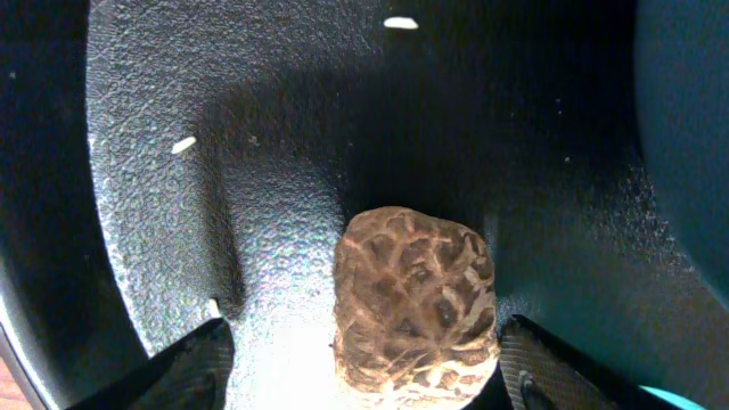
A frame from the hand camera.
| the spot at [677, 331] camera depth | 0.114m |
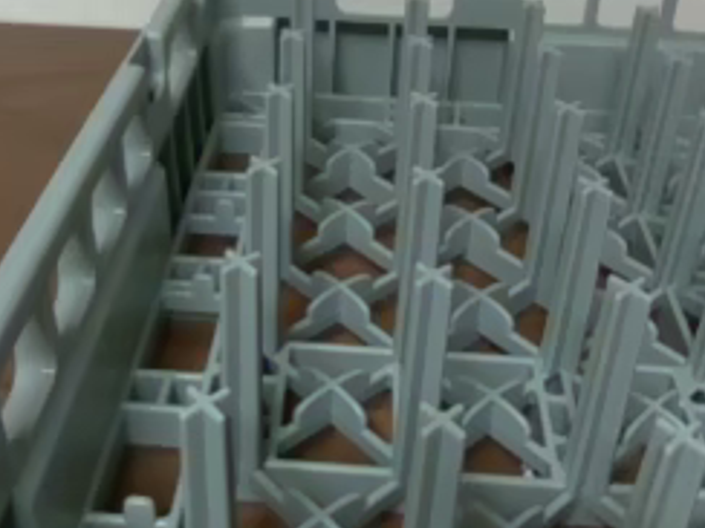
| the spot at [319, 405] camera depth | 0.311m |
